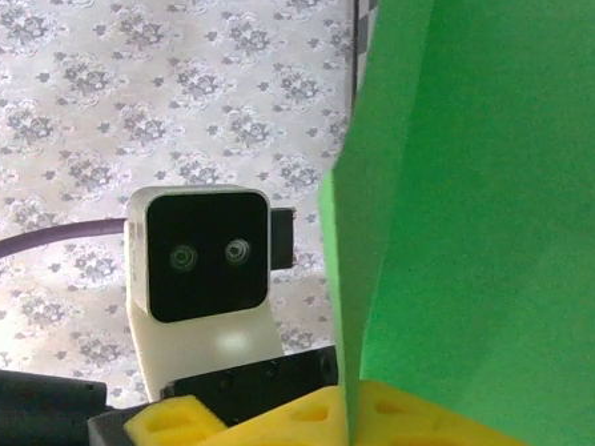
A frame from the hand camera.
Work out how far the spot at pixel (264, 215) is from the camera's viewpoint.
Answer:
around 183 millimeters
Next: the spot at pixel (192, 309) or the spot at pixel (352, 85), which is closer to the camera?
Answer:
the spot at pixel (192, 309)
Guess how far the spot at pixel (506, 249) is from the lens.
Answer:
around 134 millimeters
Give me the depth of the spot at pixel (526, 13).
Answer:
around 129 millimeters
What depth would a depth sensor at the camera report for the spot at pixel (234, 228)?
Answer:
around 180 millimeters
